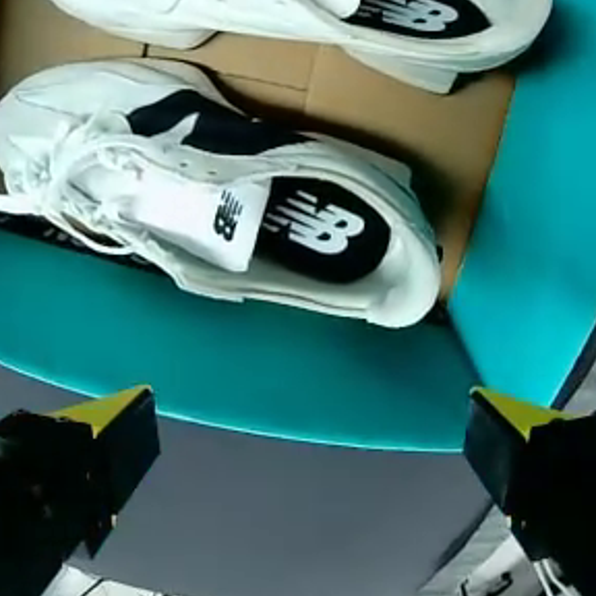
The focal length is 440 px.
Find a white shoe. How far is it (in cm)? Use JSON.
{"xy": [129, 152], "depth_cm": 19.0}
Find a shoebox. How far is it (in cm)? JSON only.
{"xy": [534, 162], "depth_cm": 23.6}
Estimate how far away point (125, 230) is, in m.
0.204
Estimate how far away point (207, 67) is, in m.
0.266
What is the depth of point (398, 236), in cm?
21.7
